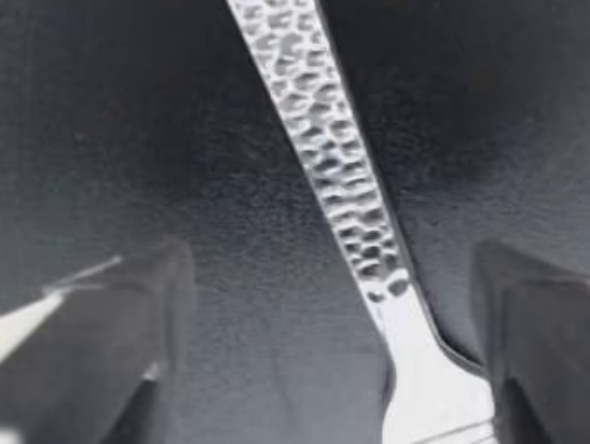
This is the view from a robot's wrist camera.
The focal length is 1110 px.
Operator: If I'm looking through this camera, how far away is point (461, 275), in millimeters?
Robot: 169 mm
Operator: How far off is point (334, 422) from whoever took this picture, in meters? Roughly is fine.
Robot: 0.18 m
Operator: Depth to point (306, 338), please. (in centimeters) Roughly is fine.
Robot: 17 cm
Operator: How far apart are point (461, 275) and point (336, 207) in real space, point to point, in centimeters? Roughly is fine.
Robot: 2 cm
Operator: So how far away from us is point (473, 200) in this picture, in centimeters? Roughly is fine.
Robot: 17 cm
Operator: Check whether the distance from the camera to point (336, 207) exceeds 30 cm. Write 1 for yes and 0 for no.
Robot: 0
